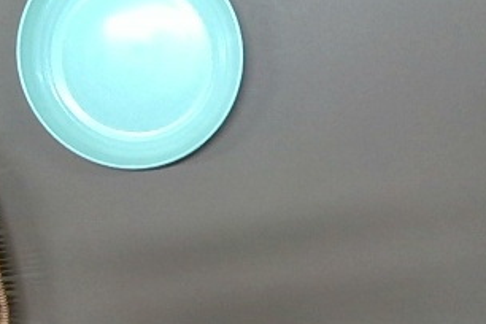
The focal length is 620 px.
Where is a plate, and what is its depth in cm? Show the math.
Position in the image: (127, 34)
Edge pixels: (18, 54), (242, 54)
Size in pixels = 242 - 18 = 224 px
True size ≈ 19.6 cm
Depth = focal length × true size / size in pixels = 620 × 19.6 / 224 = 54.2 cm
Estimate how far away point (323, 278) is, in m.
0.587
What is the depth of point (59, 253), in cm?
58.8
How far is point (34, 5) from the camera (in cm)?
53.0
